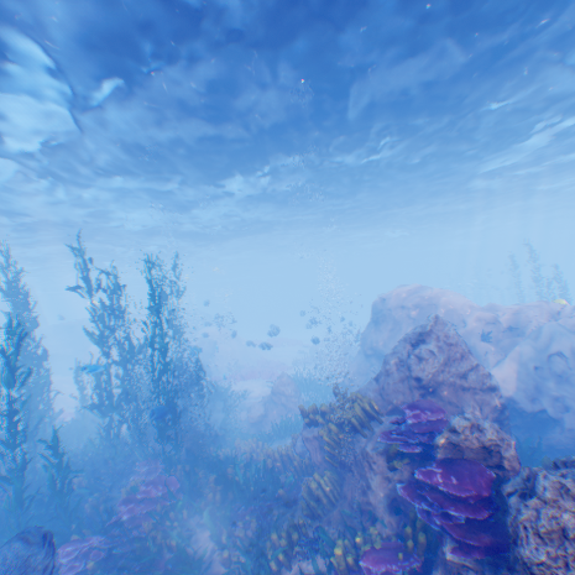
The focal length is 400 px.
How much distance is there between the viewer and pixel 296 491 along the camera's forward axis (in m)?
10.2

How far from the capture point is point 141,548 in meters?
9.07

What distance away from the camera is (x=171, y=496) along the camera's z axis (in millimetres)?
9918

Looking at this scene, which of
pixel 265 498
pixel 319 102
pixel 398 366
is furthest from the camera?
pixel 319 102

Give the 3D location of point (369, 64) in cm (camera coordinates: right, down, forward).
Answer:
(261, -701, 1261)

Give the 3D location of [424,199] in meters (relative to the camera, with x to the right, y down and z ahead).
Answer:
(11.43, -7.20, 32.52)

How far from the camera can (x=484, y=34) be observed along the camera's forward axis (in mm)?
11634

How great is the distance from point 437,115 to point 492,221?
38.2 metres

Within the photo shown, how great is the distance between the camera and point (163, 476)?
32.5ft

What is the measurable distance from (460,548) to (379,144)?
17.8 metres

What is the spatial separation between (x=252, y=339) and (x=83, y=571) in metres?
60.8

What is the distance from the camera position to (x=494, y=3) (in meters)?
10.4

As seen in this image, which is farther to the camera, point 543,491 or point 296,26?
point 296,26

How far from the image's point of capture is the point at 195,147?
17499 millimetres

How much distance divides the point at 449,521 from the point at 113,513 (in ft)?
30.2

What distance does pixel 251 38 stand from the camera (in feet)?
35.7

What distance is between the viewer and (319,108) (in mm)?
15098

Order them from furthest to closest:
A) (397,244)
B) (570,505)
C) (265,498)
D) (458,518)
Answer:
1. (397,244)
2. (265,498)
3. (458,518)
4. (570,505)

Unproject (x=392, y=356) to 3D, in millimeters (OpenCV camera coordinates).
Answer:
(2745, 1810, 10096)

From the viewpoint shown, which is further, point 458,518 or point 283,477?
point 283,477

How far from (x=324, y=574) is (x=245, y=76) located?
13.2 m

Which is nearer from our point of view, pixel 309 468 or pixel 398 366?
pixel 398 366

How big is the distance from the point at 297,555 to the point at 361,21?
12.9m
